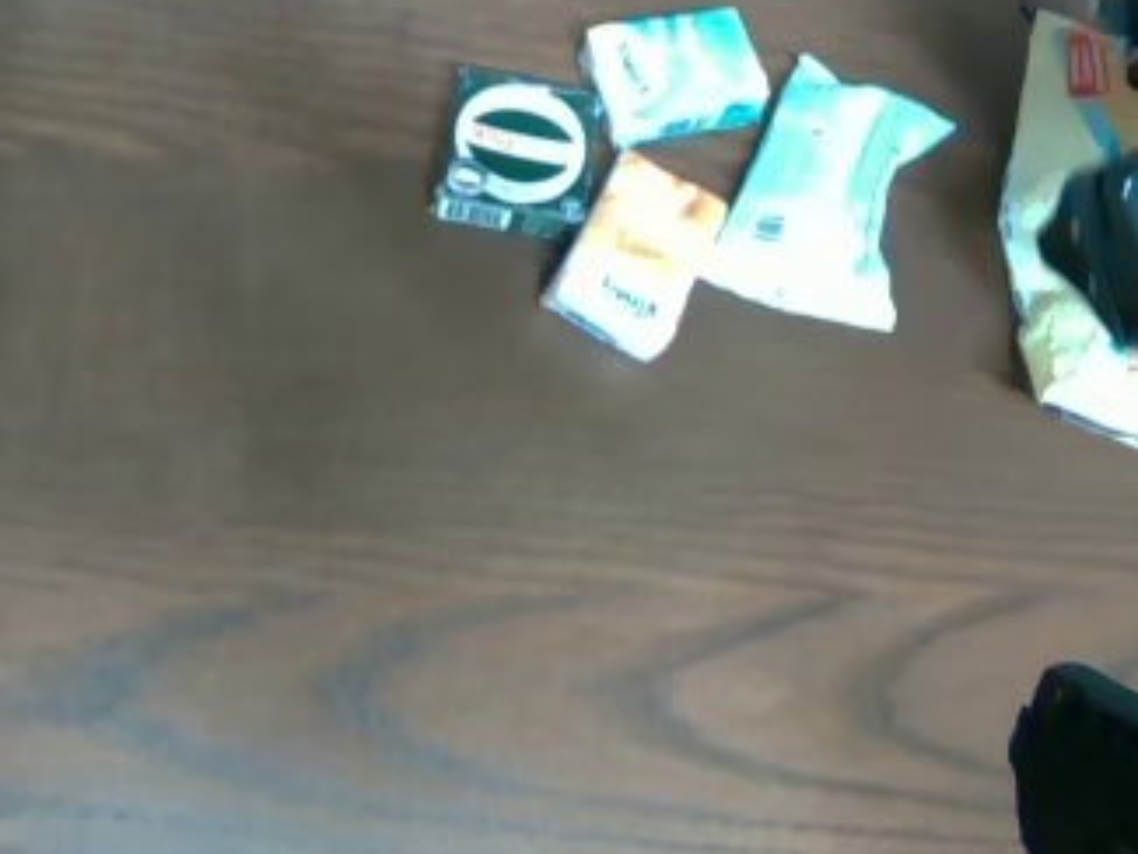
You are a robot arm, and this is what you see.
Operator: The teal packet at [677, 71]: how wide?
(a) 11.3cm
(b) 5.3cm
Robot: (b)
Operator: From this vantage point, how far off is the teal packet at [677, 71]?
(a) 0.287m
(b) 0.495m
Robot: (b)
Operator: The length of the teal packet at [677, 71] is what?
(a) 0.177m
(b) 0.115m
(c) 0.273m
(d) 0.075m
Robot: (d)
